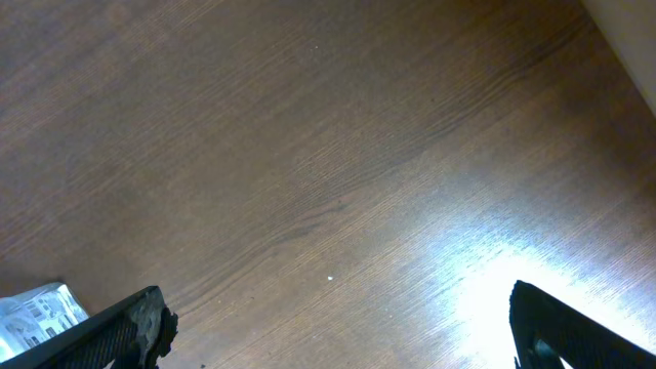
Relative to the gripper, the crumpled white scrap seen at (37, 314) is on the left.
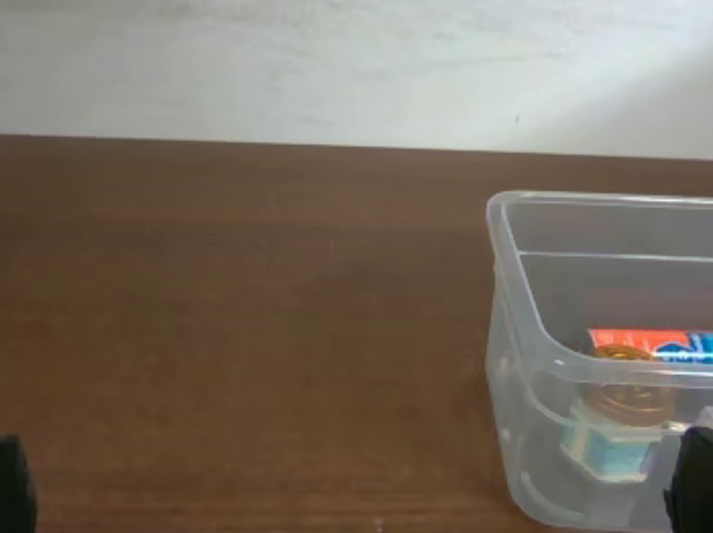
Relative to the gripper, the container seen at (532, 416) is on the right.
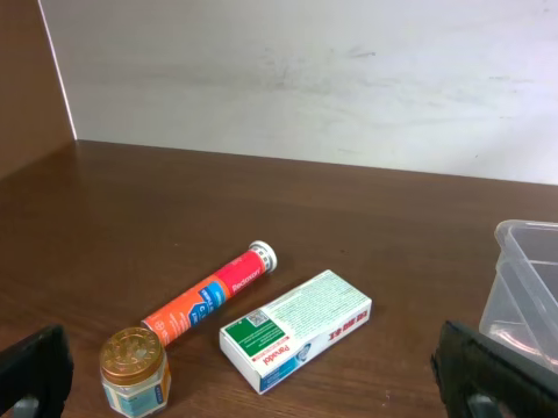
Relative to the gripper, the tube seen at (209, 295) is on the left.
